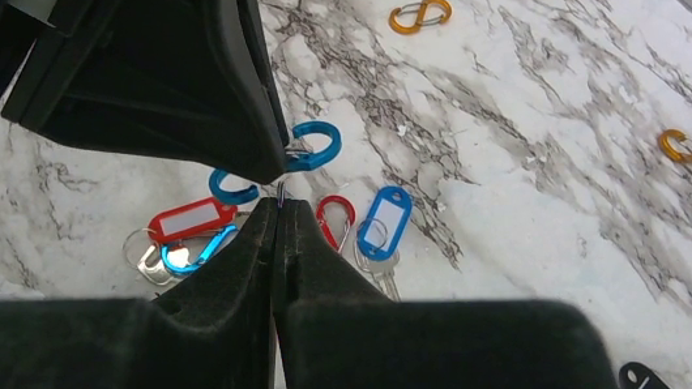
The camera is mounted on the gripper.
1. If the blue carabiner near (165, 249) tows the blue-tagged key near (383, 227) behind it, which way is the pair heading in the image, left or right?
left
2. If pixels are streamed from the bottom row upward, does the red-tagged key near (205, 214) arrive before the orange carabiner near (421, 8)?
yes
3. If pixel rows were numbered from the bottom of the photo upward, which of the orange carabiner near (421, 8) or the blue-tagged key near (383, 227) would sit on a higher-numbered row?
the orange carabiner
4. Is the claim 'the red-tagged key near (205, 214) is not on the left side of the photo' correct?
no
